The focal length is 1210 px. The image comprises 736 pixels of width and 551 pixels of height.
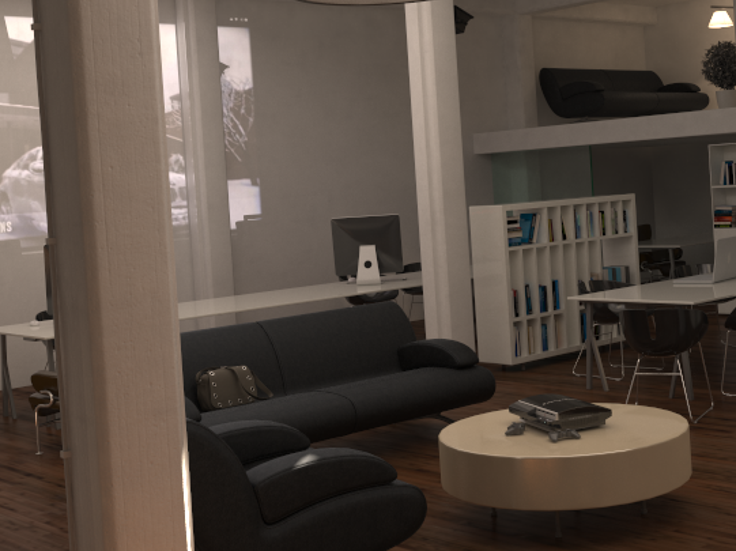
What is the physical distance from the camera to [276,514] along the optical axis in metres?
6.33

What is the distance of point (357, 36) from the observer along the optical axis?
18662 mm

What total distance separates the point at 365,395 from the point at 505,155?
11.2 metres

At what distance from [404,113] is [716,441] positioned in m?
10.7

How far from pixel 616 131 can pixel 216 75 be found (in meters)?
5.94

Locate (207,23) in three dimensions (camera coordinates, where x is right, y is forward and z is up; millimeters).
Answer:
(-2194, 16613, 3453)

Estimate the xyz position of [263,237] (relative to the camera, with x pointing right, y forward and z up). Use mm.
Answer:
(-1503, 17661, 559)

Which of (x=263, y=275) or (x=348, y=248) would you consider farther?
(x=263, y=275)

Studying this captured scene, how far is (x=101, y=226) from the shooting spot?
5.30 meters

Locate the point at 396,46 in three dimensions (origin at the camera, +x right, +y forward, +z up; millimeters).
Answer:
(453, 19165, 3657)

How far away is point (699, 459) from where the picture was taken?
355 inches

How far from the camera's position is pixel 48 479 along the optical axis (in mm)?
10200

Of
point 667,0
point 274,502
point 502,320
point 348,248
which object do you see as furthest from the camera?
point 667,0

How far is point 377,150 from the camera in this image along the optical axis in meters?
19.0

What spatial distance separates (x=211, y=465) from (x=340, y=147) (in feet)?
41.7

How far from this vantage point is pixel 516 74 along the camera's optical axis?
20.5 meters

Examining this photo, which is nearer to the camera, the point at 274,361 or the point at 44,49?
the point at 44,49

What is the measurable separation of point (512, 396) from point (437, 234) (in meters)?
1.99

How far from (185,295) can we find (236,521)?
10.9 meters

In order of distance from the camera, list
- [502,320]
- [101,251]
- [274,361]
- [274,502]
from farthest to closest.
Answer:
[502,320] → [274,361] → [274,502] → [101,251]

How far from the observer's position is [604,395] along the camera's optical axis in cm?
1189

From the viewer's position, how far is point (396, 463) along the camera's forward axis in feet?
31.9

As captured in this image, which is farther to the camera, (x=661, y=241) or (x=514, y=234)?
(x=661, y=241)
